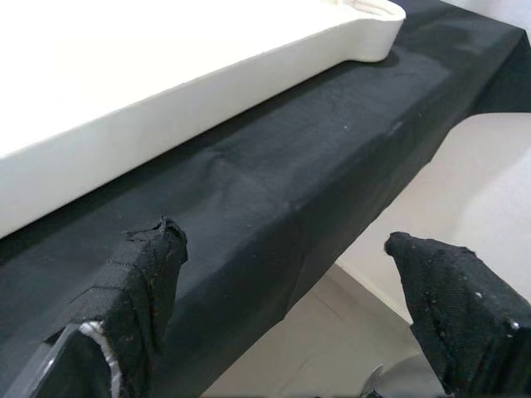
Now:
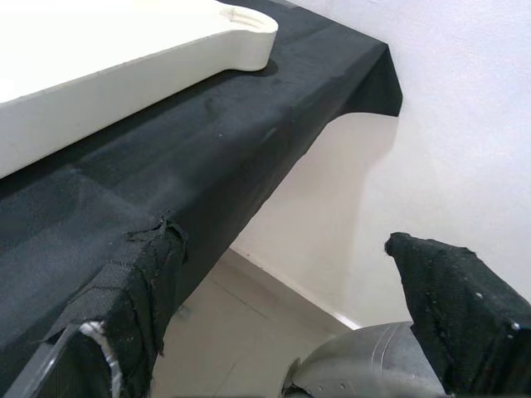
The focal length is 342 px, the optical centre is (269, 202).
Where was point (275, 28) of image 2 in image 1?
[403, 16]
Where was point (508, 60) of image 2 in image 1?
out of view
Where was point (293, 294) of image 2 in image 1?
[373, 299]
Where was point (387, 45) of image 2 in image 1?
[524, 31]
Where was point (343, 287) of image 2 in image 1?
hidden
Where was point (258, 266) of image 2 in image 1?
[339, 265]
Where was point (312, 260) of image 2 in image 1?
hidden
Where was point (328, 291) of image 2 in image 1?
hidden
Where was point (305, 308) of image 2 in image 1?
[386, 315]
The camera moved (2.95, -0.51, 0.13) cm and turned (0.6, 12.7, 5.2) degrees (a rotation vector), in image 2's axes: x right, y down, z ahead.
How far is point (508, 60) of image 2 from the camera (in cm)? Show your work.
Same point in image 1: out of view, so can't triangulate
Depth ≈ 45.7 cm
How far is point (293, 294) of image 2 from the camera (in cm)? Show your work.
Same point in image 1: (373, 299)
Lens distortion: small
Without the rotation = (373, 299) rotated by (-0.6, -12.7, -5.2) degrees = (303, 293)
Parallax in x = 303 - 293 = 10 px
Pixels from centre = 303 - 269 = 34 px
Depth = (focal length * move right - pixels from centre * move ahead) / parallax = (342 * 2.95 - 34 * 0.13) / 10 = (1008.9 - 4.42) / 10 = 1004.48 / 10 = 100.4 cm
